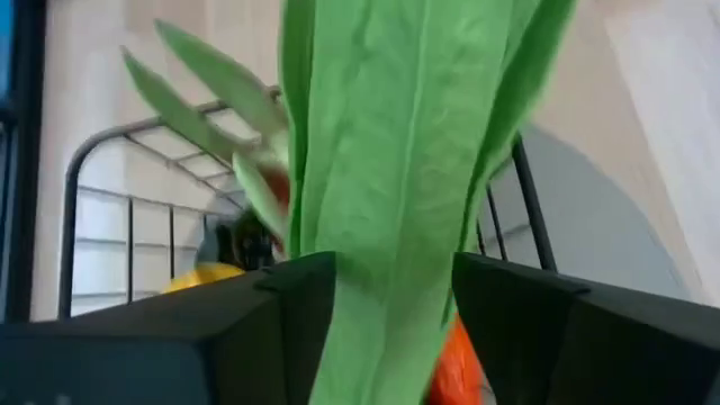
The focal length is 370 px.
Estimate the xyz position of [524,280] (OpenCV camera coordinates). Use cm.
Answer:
(3.3, 1.6, 7.4)

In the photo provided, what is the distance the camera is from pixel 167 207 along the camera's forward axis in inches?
11.94

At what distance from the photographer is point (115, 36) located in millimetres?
362

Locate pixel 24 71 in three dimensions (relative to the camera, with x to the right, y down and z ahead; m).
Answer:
(-0.339, -0.132, 0.359)

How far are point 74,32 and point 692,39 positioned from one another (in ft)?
1.778

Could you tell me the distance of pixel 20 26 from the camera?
0.372m

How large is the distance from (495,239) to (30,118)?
0.441m

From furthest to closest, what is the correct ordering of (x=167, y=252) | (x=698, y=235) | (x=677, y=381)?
(x=167, y=252) > (x=698, y=235) > (x=677, y=381)

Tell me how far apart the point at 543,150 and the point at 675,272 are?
0.341 ft

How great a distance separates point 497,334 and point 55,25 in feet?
1.700

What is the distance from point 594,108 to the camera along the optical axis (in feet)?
0.798

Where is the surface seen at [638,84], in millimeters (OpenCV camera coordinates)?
(184, -79, 240)

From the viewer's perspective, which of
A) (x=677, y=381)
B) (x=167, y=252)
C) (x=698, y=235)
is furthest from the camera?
(x=167, y=252)

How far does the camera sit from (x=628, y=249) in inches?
8.66

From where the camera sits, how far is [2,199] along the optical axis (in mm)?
329

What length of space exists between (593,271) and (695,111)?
0.122 metres

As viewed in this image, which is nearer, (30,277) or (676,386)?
(676,386)

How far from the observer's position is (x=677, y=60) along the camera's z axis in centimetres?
23.8

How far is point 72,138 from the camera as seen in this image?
34.3 centimetres

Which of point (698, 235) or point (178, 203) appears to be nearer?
point (698, 235)

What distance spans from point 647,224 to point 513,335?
0.203 metres

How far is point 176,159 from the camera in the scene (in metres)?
0.312
